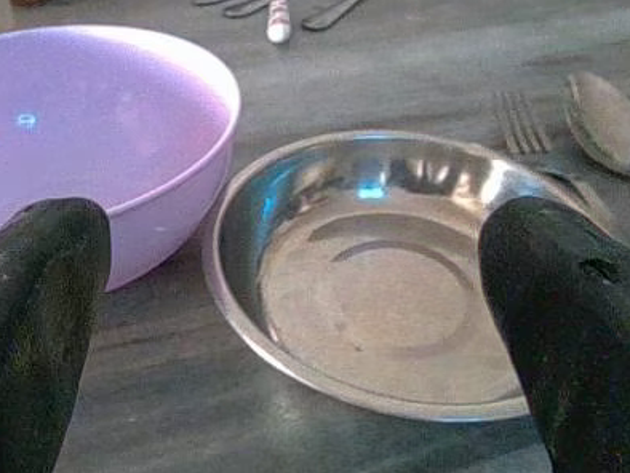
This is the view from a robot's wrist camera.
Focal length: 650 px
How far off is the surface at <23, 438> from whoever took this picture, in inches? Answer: 2.6 inches.
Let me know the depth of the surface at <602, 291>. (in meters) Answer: 0.075 meters.
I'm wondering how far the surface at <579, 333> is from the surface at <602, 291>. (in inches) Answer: 0.2 inches.
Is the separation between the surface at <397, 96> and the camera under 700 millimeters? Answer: Yes.
